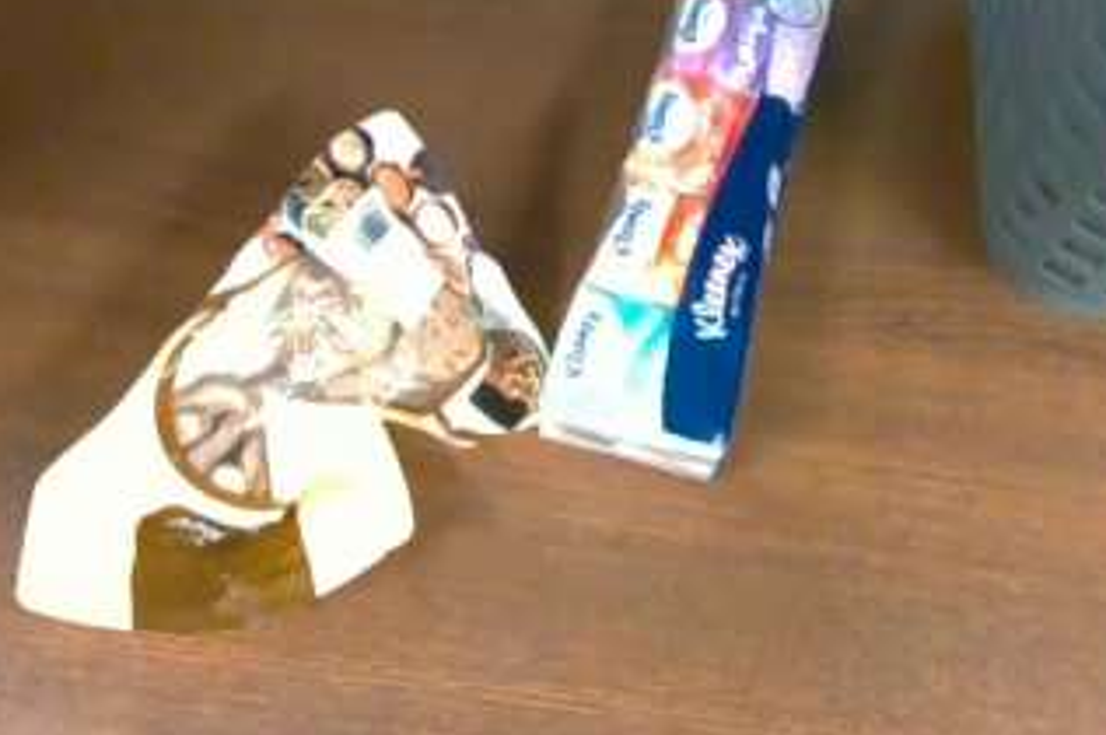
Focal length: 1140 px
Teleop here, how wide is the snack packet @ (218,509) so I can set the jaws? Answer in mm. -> 117 millimeters
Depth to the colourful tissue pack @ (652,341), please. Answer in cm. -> 44.0 centimeters
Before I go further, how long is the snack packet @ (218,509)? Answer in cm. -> 19.1 centimeters
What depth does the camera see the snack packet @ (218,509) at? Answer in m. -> 0.423 meters
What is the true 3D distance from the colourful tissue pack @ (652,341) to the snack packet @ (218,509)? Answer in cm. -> 17.4 centimeters
